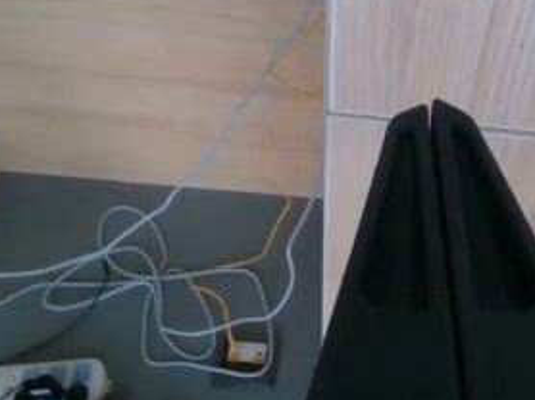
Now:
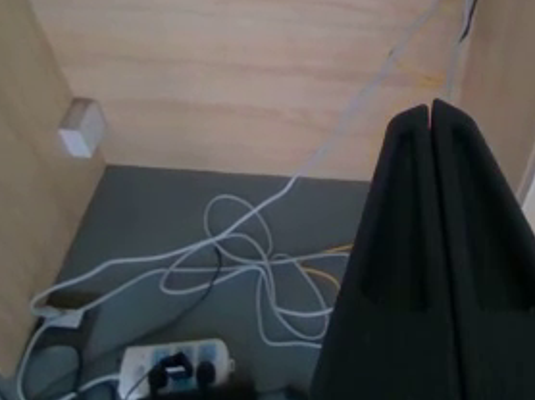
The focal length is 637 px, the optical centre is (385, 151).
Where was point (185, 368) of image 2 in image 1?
[52, 390]
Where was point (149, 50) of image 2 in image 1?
[28, 56]
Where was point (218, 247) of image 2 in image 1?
[108, 260]
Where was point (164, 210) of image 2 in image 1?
[55, 221]
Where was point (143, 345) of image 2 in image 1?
[15, 364]
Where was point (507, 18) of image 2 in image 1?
hidden
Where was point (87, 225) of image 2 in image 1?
out of view
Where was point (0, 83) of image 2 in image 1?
out of view
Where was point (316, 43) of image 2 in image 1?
[200, 53]
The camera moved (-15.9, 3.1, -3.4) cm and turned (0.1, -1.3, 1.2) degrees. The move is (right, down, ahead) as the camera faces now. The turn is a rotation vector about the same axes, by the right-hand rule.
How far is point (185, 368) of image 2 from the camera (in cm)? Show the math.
In image 1: (52, 390)
Lens distortion: small
Corrected for the turn = (52, 390) rotated by (-0.1, 1.3, -1.2) degrees = (75, 395)
Disparity in x = 75 - 185 = -110 px
Pixels from centre = 75 - 385 = -310 px
Depth = (focal length * move right - pixels from centre * move ahead) / disparity = (637 * (-15.9) - (-310) * (-3.4)) / (-110) = (-10128.3 - 1054) / (-110) = -11182.3 / (-110) = 101.7 cm
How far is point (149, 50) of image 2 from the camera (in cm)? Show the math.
In image 1: (28, 56)
Lens distortion: small
Corrected for the turn = (28, 56) rotated by (-0.1, 1.3, -1.2) degrees = (45, 66)
Disparity in x = 45 - 149 = -104 px
Pixels from centre = 45 - 385 = -340 px
Depth = (focal length * move right - pixels from centre * move ahead) / disparity = (637 * (-15.9) - (-340) * (-3.4)) / (-104) = (-10128.3 - 1156) / (-104) = -11284.3 / (-104) = 108.5 cm
